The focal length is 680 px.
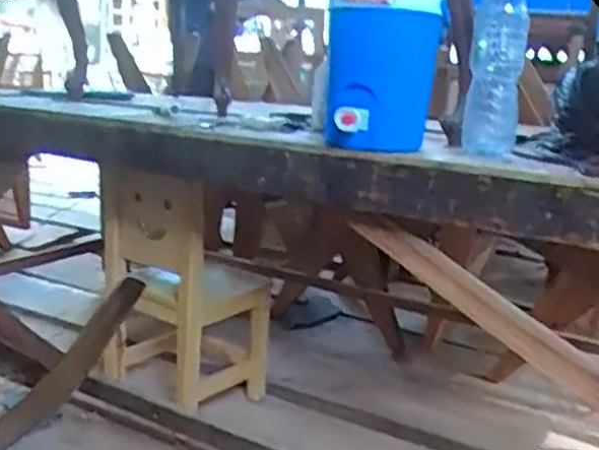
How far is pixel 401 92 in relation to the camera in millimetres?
1031

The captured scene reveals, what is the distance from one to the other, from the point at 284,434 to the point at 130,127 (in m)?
0.780

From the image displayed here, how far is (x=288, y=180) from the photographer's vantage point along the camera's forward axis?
3.633 ft

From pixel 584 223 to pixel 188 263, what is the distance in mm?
963

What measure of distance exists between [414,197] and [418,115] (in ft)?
0.449

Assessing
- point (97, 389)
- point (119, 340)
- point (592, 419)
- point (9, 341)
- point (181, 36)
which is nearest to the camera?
point (9, 341)

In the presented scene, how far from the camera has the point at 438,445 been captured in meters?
1.622

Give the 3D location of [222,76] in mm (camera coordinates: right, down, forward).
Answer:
(-168, -326, 1495)

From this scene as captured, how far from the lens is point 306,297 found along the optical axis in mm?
2360

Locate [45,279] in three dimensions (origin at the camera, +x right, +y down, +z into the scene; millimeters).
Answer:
(-862, 186, 2324)

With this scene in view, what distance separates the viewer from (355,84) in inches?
41.85

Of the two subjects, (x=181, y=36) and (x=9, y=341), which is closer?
(x=9, y=341)

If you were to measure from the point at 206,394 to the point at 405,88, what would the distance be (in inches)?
37.93

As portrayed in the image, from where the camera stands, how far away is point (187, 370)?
1.617 meters

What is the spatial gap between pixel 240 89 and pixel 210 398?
1138 mm

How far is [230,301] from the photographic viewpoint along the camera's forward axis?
5.518 feet

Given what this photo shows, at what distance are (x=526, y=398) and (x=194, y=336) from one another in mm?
978

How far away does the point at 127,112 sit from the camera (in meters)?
1.527

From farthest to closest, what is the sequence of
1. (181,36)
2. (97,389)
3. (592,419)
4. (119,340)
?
(181,36) > (592,419) > (119,340) > (97,389)

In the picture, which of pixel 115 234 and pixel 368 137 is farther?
pixel 115 234

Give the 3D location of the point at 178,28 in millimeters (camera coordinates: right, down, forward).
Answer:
(-430, -694, 2410)

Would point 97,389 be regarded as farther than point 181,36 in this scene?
No

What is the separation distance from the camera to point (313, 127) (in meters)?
1.361
